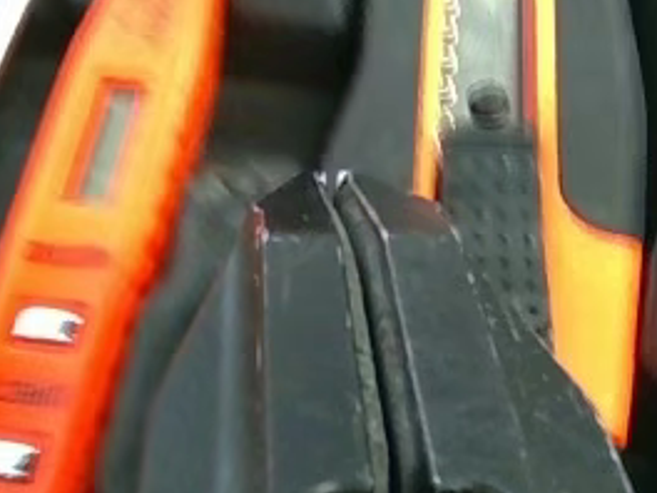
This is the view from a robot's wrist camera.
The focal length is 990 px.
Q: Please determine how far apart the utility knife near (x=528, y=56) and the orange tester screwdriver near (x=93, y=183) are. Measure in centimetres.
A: Approx. 5.4 centimetres
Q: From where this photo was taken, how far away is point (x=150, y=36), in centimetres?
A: Approx. 12.1 centimetres
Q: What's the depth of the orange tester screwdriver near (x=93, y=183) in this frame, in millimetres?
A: Approx. 112 millimetres
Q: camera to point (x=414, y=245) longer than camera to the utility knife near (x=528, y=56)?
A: Nope
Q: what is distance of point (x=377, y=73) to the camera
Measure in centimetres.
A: Approx. 12.0 centimetres
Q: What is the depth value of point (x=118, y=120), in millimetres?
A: Approx. 116 millimetres
